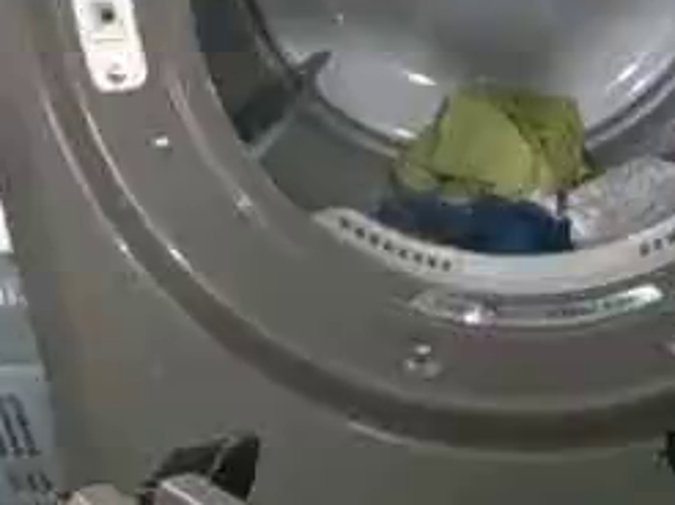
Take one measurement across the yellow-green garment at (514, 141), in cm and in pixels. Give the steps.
True size ≈ 2.2 cm
Opposite edges: (415, 141), (583, 141)
Apparent size = 583 - 415 = 168 px
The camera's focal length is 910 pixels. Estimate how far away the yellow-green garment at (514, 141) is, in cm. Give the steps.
Distance from the camera = focal length · true size / apparent size = 910 · 2.2 / 168 = 11.9 cm
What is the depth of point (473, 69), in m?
0.12
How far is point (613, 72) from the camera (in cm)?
12.0
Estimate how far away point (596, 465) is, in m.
0.06
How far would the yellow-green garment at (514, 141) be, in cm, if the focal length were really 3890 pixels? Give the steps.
Distance from the camera = focal length · true size / apparent size = 3890 · 2.2 / 168 = 50.9 cm
